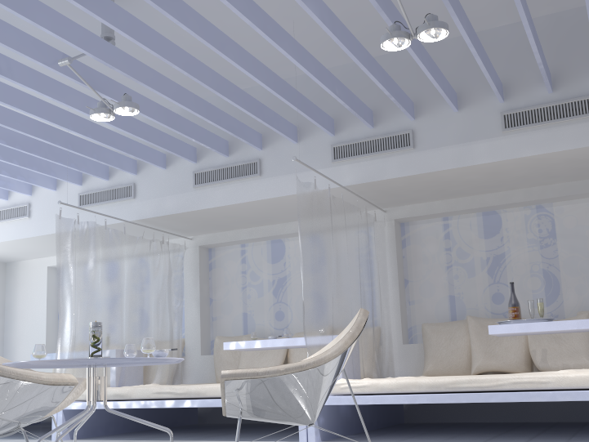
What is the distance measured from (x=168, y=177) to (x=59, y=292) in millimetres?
1572

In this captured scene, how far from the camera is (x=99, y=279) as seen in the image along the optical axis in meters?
6.40

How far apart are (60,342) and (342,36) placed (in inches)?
135

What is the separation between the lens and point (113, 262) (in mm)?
6613

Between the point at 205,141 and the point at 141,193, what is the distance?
3.60 ft

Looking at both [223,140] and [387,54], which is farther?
[223,140]

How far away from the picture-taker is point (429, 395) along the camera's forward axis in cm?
450

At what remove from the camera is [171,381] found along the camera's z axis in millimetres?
7290

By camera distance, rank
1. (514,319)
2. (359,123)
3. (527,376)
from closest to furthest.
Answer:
(527,376) → (514,319) → (359,123)

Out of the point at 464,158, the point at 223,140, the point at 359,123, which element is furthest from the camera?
the point at 223,140

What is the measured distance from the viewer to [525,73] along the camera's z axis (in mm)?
5643

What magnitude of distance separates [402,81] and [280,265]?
2.46m

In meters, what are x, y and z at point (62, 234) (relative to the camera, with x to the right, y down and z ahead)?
(-1.97, 0.12, 6.08)

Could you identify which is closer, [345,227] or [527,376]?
[527,376]

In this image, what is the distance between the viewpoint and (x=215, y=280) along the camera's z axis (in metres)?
7.91

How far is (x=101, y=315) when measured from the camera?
6.38m

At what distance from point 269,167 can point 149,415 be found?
2592mm

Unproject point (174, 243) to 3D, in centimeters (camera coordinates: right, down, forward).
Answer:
(-127, 24, 762)

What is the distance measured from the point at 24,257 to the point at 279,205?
383cm

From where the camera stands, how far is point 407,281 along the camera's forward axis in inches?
275

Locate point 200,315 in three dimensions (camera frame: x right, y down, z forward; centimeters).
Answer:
(-101, 101, 768)

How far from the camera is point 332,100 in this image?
20.7 ft

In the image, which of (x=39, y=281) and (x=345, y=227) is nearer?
(x=345, y=227)
